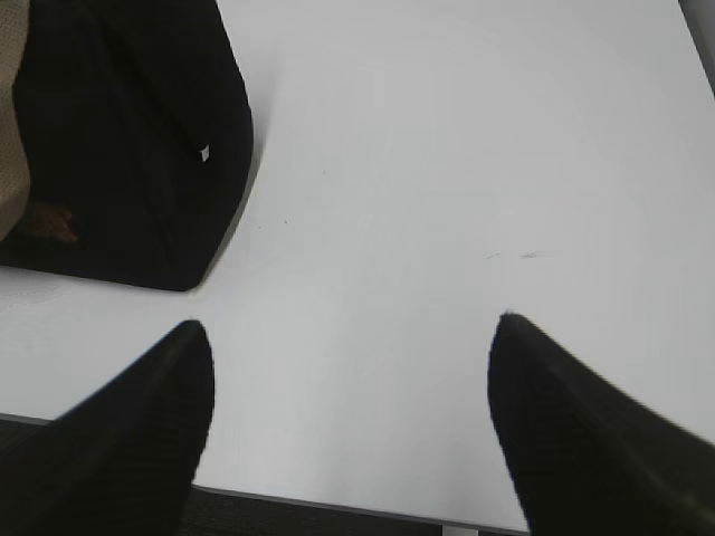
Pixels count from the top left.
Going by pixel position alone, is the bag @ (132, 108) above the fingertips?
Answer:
yes
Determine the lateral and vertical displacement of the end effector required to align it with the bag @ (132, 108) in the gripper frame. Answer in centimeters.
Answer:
11.0 cm to the left, 2.1 cm up
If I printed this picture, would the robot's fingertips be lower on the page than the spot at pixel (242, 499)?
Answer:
no
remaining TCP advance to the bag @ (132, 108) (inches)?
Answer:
7.4 in
